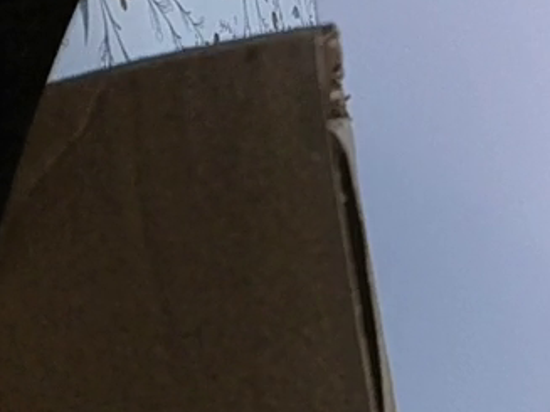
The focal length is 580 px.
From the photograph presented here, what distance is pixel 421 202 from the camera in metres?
0.583

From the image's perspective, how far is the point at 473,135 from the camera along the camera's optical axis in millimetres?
561

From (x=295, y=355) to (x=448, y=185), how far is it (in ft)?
1.781

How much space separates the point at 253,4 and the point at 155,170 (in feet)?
1.101

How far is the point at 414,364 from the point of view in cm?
60.3

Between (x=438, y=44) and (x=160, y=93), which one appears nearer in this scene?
(x=160, y=93)

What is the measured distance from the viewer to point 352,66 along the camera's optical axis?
0.586 m

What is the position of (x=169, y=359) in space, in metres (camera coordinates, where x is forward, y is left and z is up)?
(0.063, 0.012, -0.017)

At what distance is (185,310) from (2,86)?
32 mm

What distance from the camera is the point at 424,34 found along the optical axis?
56.3 centimetres

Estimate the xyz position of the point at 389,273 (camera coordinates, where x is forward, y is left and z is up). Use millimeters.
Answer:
(600, -121, -72)

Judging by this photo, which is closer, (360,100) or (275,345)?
(275,345)

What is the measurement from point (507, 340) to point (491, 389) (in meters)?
0.061

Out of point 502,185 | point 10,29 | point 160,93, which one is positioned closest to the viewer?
point 10,29

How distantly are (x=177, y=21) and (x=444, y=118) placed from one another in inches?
15.12

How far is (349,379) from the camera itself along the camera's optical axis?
0.062 m

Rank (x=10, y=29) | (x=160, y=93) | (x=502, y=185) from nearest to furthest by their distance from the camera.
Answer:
1. (x=10, y=29)
2. (x=160, y=93)
3. (x=502, y=185)

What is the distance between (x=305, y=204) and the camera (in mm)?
58

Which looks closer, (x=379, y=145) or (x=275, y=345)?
(x=275, y=345)

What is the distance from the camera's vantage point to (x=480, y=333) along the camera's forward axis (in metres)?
0.581

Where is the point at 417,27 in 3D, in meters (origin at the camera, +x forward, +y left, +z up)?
(0.564, -0.144, 0.187)

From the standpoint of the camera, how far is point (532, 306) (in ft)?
1.847

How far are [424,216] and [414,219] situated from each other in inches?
0.44
